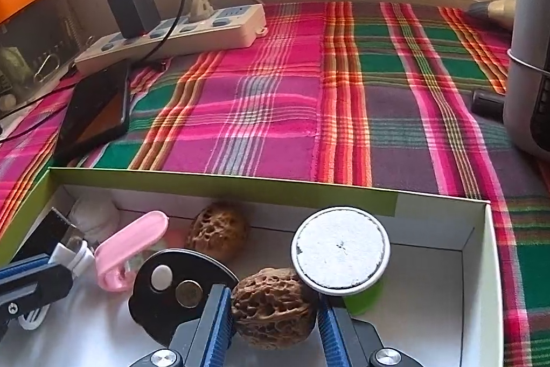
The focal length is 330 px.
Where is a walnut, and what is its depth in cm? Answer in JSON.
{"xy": [272, 305], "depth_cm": 10.9}
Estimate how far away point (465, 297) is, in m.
0.118
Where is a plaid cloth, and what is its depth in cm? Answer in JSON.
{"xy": [355, 94], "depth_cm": 22.1}
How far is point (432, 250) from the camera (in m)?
0.136
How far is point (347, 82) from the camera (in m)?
0.233
